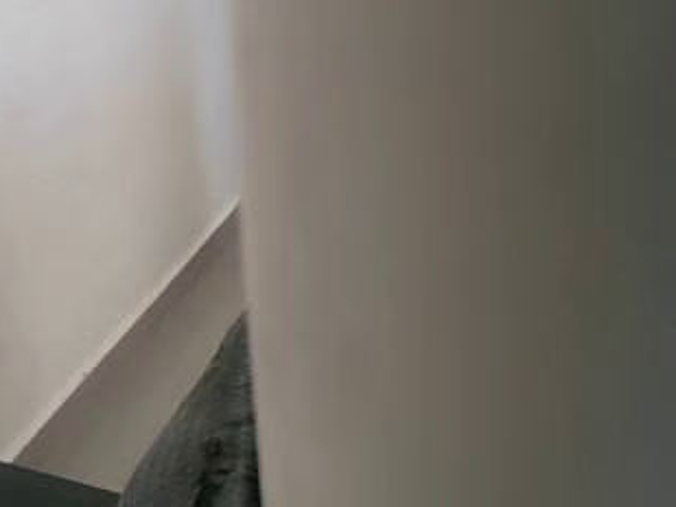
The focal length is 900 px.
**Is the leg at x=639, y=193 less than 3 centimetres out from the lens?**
No

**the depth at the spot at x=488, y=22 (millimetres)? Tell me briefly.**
The spot at x=488, y=22 is at a depth of 49 millimetres.

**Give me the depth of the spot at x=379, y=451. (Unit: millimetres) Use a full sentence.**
The estimated depth of the spot at x=379, y=451 from the camera is 64 millimetres.

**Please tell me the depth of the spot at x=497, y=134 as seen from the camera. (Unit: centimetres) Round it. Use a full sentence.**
The distance from the camera to the spot at x=497, y=134 is 5 centimetres.

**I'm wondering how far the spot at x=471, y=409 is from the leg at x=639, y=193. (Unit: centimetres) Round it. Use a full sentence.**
The vector from the leg at x=639, y=193 to the spot at x=471, y=409 has a length of 2 centimetres.

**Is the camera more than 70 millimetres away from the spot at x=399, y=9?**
No

